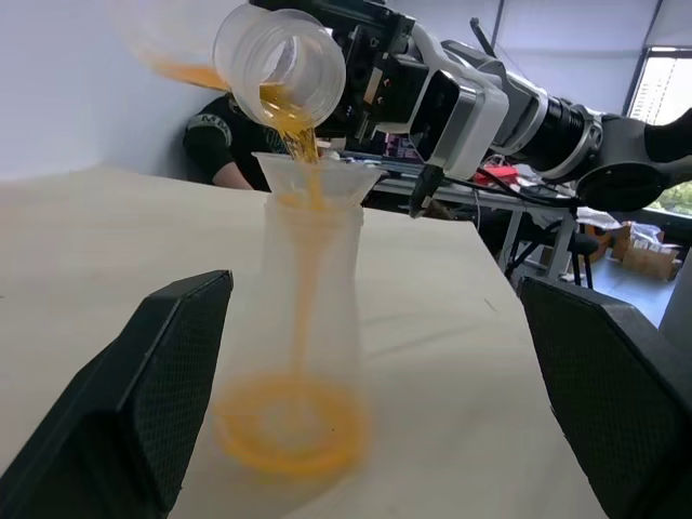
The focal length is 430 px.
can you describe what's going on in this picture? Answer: a robot arm is tipping a clear container so that an orange-yellow liquid pours into a translucent bottle on a pale table. two black gripper fingers frame the view at the bottom corners. behind the table there's a person in dark clothes, plus a workbench, some cardboard boxes and a window.
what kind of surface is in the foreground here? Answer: a plain cream-coloured tabletop
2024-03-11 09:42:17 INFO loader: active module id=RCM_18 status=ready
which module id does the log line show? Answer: the log line shows module id RCM_18.
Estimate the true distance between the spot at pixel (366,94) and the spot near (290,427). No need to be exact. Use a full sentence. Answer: The spot at pixel (366,94) and the spot near (290,427) sit about 0.19 m from each other.
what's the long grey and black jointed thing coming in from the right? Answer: a robot arm
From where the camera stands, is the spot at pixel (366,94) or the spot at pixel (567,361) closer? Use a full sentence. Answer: Checking the spot at pixel (366,94) against the spot at pixel (567,361), the one with less depth is the spot at pixel (567,361).
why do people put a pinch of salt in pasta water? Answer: it seasons the pasta from the inside as it cooks.
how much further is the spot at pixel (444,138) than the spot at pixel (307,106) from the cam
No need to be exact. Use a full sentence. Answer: With the spot at pixel (307,106) set to zero depth, the spot at pixel (444,138) sits at 0.04 m.
